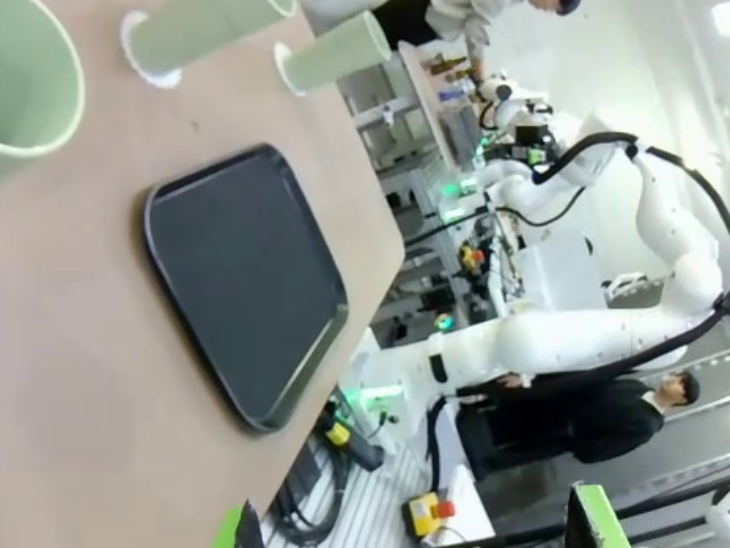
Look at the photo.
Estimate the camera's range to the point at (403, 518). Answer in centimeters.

Approximately 110.0cm.

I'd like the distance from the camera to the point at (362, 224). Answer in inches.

About 39.5in from the camera.

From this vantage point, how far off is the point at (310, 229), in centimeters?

Approximately 78.4cm.

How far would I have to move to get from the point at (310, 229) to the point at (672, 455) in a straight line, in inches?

Around 141.4in.

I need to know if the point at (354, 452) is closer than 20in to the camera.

No

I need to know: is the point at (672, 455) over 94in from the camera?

Yes

